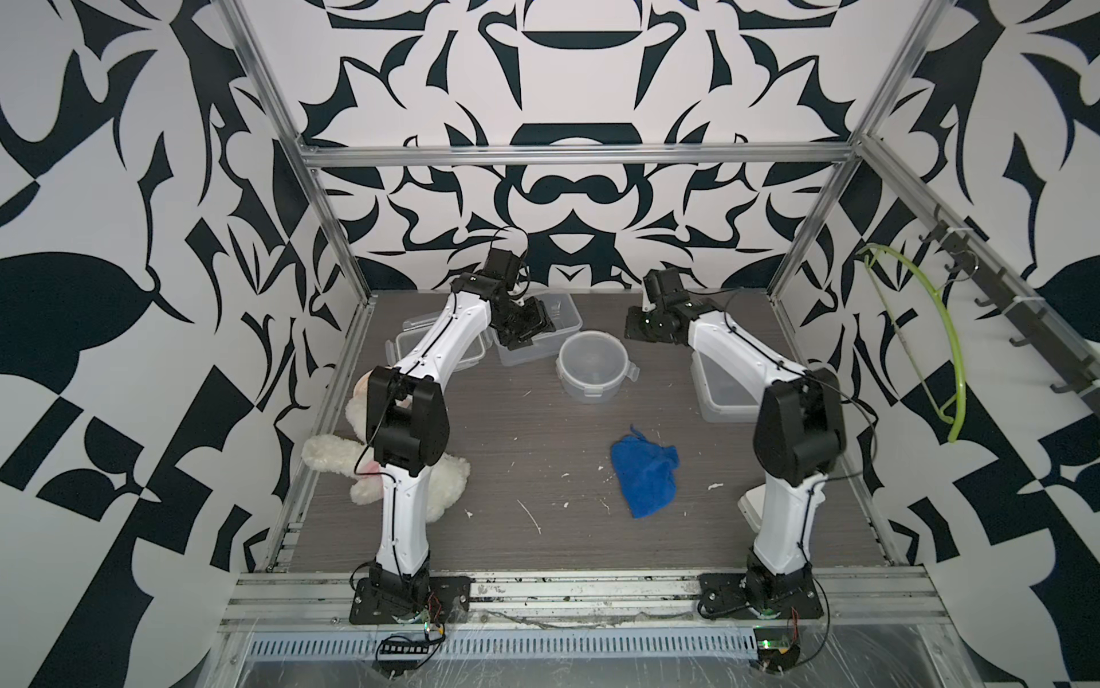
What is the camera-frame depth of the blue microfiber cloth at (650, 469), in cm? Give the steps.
True size ≈ 16.3 cm
Edge pixels: (637, 431), (662, 507)
Size in the image = √((662 - 637)² + (507 - 431)²) = 80 px
Focal length ≈ 430 px
Depth = focal length · true size / size in the image = 430 · 16.3 / 80 = 87.6 cm
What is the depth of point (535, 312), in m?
0.84
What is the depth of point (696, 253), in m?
1.18
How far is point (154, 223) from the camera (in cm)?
60.9
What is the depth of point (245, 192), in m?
0.80
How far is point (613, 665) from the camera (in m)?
0.70
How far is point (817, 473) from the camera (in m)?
0.57
